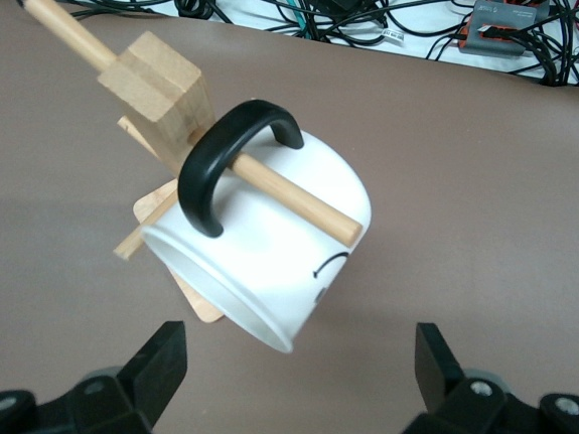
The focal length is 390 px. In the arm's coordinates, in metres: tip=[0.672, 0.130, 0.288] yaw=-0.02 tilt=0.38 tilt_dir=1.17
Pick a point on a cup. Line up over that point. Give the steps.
Cup: at (282, 254)
Spot straight below the gripper: (297, 340)
Offset right in the picture: about -0.008 m
Offset up in the picture: about 0.037 m
Picture right, in the arm's axes = (cos(yaw), sin(yaw)) = (cos(-0.02), sin(-0.02)) = (1.000, -0.020)
Picture up, in the arm's axes = (-sin(yaw), cos(yaw)) = (0.020, 1.000)
Move = offset right * picture right + offset up * picture up = -0.008 * (1.000, -0.020) + 0.037 * (0.020, 1.000) = (-0.007, 0.037) m
New position = tip + move = (0.672, 0.130) + (-0.007, 0.037) = (0.665, 0.167) m
Length of the move = sqrt((-0.007)^2 + 0.037^2) = 0.038 m
Lined up already (within 0.02 m)? 0.038 >= 0.02, so no
